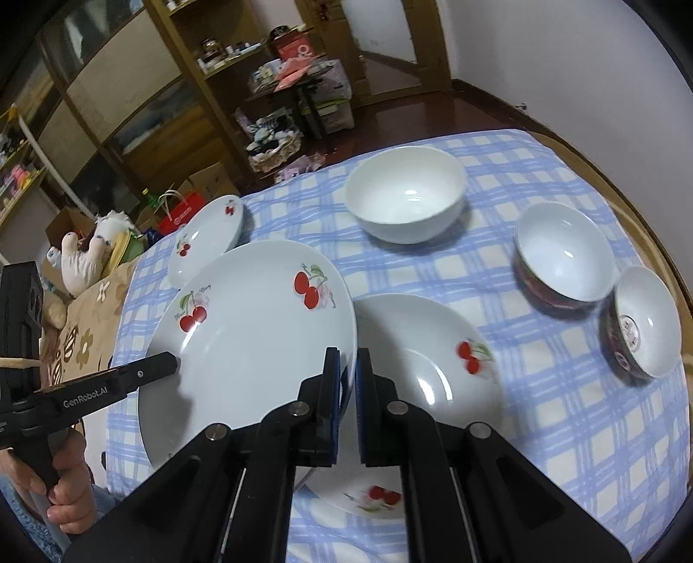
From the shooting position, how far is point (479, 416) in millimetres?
163

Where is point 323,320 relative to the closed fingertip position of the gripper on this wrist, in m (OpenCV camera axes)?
(-0.014, -0.017, 0.026)

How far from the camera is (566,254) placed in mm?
212

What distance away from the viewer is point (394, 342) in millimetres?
227

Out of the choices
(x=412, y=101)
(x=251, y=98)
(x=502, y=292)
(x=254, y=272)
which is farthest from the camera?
(x=412, y=101)

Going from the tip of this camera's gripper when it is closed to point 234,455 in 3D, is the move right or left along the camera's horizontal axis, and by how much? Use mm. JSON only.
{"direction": "left", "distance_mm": 34}

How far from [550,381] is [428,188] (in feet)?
0.83

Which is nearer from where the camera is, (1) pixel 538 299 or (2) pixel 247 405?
(2) pixel 247 405

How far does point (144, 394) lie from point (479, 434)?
0.22 m

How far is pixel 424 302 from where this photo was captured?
0.688ft

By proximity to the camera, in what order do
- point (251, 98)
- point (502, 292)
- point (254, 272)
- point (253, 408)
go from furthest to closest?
1. point (251, 98)
2. point (502, 292)
3. point (254, 272)
4. point (253, 408)

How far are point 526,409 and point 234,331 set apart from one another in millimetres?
241

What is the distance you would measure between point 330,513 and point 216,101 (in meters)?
1.44

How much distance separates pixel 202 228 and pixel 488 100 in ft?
5.92

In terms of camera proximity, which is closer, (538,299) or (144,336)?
(538,299)

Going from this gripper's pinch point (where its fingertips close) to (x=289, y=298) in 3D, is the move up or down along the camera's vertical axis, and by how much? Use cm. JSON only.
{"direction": "up", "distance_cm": 2.9}

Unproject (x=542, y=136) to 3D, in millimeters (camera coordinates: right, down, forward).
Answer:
(396, -303, 363)

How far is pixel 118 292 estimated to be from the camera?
0.47 metres

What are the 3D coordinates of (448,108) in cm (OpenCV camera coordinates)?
(67.8, -118.5, 139.1)

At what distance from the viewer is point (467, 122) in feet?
4.09

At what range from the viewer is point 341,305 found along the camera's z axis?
0.459 feet

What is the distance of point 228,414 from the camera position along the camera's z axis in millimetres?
155

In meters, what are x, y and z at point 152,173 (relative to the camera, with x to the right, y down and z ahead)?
(-1.134, -0.666, 1.164)

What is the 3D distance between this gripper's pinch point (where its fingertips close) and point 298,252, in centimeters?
7.8

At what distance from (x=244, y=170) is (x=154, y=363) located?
136.9 cm

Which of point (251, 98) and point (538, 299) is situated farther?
point (251, 98)

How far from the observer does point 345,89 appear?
1176mm
